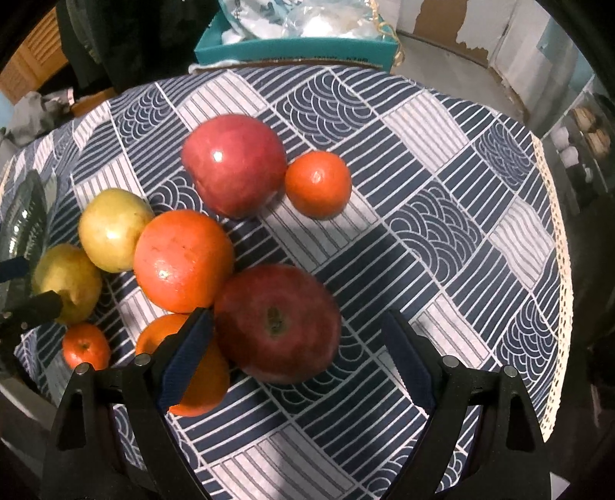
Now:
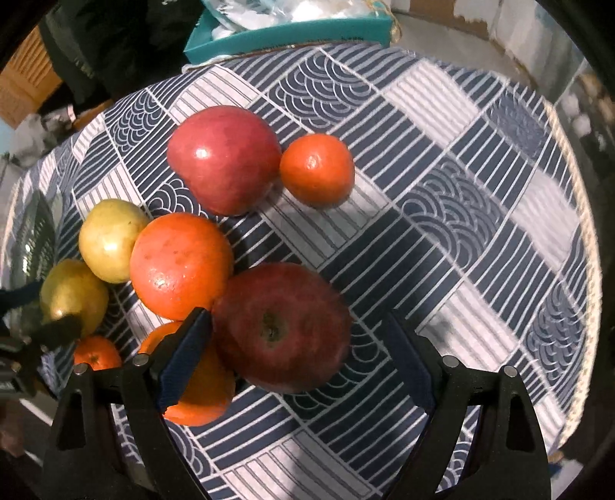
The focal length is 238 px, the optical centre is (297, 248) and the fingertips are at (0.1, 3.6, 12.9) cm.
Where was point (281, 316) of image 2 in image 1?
[284, 311]
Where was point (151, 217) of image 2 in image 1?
[153, 211]
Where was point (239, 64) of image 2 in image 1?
[251, 73]
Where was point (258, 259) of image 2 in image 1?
[256, 260]
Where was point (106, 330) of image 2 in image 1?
[95, 318]
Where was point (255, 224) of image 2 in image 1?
[254, 227]
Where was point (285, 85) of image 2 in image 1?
[292, 100]
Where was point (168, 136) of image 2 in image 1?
[174, 134]
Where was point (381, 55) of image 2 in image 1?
[384, 80]
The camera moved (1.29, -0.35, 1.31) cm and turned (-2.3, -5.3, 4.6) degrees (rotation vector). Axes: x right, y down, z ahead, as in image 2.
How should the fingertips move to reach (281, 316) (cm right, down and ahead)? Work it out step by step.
Same point in image 1: (284, 311)
Lens distortion: small
With the camera's turn undone = (284, 311) rotated by (2.3, 5.3, -4.6) degrees = (311, 301)
Shift in x = 311 - 281 = 30 px
Pixels from centre = 311 - 297 = 14 px
Depth = (focal length * move right - pixels from centre * move ahead) / shift = (238 * 1.29 - 14 * 1.31) / 30 = (307.02 - 18.34) / 30 = 288.68 / 30 = 9.6 cm
Right of the camera = (x - centre x) * depth / focal length = (281 - 297) * 9.6 / 238 = -0.6 cm
Down from the camera = (y - centre y) * depth / focal length = (316 - 248) * 9.6 / 238 = 2.7 cm
From the fingertips = (right, down, depth) - fingertips = (-0.6, 2.7, 9.6) - (0.1, 3.6, 12.9) = (-0.7, -0.9, -3.3) cm
Would closing now pinch that exact spot? maybe
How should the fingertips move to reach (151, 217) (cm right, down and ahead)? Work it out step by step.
Same point in image 1: (153, 211)
Lens distortion: significant, but it mostly cancels in the depth
With the camera's turn undone = (153, 211) rotated by (2.3, 5.3, -4.6) degrees = (178, 214)
Shift in x = 178 - 151 = 27 px
Pixels from centre = 178 - 297 = -119 px
Depth = (focal length * move right - pixels from centre * move ahead) / shift = (238 * 1.29 - (-119) * 1.31) / 27 = (307.02 - (-155.89)) / 27 = 462.91 / 27 = 17.1 cm
Right of the camera ≈ -12.2 cm
Down from the camera ≈ -2.6 cm
From the fingertips = (right, down, depth) - fingertips = (-12.2, -2.6, 17.1) - (0.1, 3.6, 12.9) = (-12.3, -6.2, 4.2) cm
Would closing now pinch that exact spot? no
